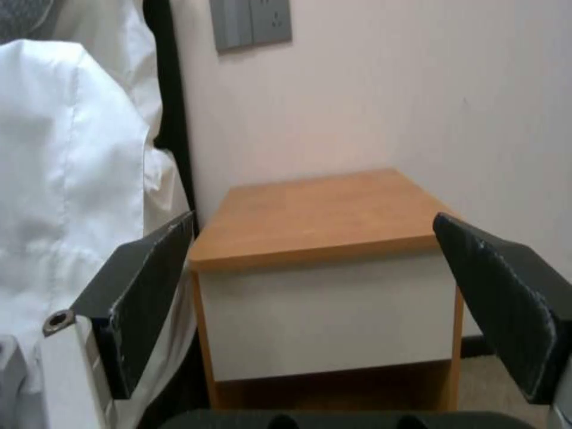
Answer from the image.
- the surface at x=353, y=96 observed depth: 671 millimeters.
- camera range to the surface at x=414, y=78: 658 millimeters.
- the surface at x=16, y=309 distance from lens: 136 millimeters.
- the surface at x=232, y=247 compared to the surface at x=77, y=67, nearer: The surface at x=77, y=67.
